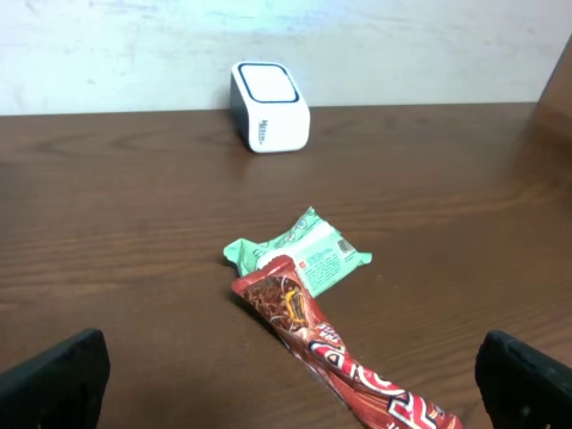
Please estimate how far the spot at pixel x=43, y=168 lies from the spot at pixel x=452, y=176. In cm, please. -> Approx. 52.7 centimetres.
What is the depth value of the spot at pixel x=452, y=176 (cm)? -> Approx. 55.7 centimetres.
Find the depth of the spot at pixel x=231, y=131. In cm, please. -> Approx. 57.4 centimetres.
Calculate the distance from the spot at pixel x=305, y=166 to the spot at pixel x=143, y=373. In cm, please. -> Approx. 33.6 centimetres.
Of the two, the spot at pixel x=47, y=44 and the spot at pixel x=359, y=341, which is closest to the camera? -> The spot at pixel x=359, y=341.
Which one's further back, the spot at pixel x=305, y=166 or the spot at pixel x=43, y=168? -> The spot at pixel x=305, y=166.
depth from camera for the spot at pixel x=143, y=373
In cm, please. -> Approx. 25.7 centimetres.
